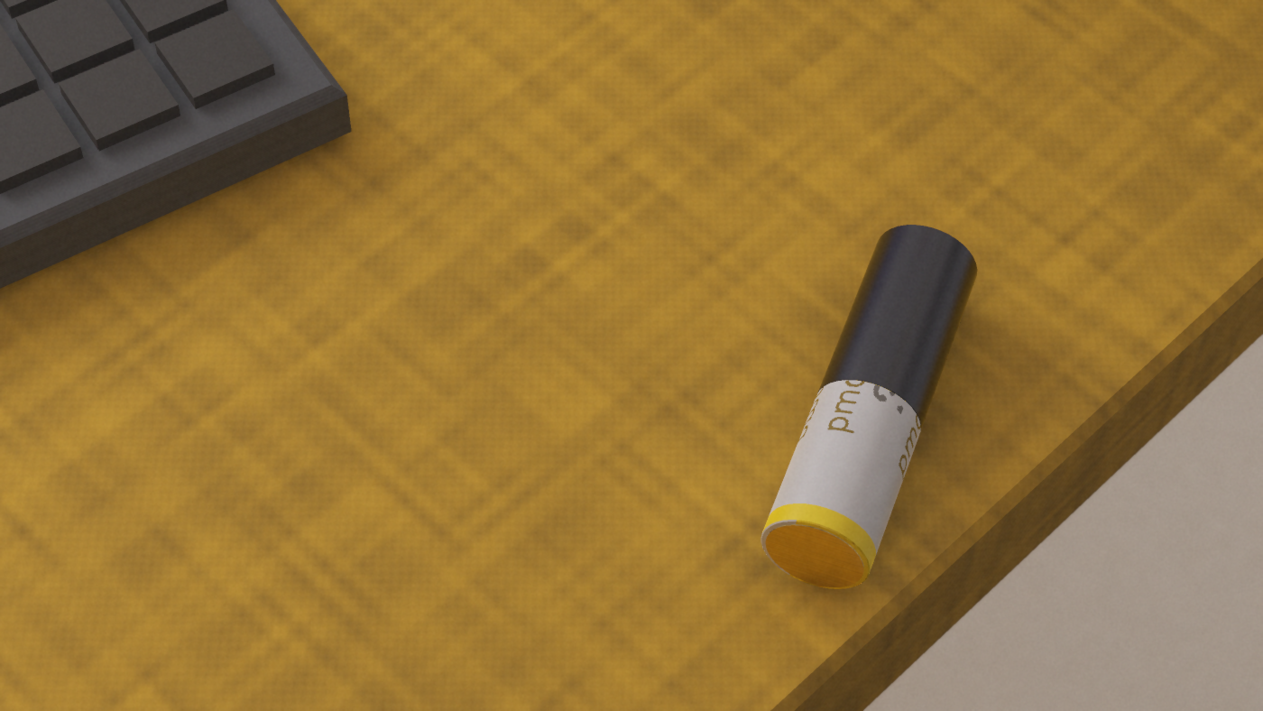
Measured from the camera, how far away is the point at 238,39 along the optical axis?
0.45 meters

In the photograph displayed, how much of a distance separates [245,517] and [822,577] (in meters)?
0.10

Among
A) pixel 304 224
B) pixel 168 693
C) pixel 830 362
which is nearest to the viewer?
pixel 168 693

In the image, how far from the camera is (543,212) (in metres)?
0.45

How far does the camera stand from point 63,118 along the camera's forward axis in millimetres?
444

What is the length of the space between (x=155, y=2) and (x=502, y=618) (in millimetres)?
139

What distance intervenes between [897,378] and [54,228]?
0.489 feet

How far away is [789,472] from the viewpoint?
1.317 ft

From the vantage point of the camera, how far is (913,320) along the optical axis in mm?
414

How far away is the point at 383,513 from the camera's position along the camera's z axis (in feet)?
1.35

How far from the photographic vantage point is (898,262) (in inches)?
16.61

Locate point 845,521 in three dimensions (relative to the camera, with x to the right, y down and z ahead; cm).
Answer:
(3.4, 2.6, 39.1)

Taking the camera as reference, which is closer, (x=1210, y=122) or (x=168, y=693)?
(x=168, y=693)

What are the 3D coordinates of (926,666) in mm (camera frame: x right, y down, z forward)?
(159, 167, 1333)

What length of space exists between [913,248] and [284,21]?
126mm

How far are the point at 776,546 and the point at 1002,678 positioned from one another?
958mm

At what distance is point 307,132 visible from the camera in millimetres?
452

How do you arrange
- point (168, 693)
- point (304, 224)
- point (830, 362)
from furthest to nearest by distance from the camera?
point (304, 224)
point (830, 362)
point (168, 693)

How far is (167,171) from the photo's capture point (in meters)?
0.44

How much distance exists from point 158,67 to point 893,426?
15.2cm

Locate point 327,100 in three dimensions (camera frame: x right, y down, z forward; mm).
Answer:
(-55, -46, 450)

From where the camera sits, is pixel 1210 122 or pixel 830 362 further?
pixel 1210 122

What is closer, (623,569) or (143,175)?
(623,569)
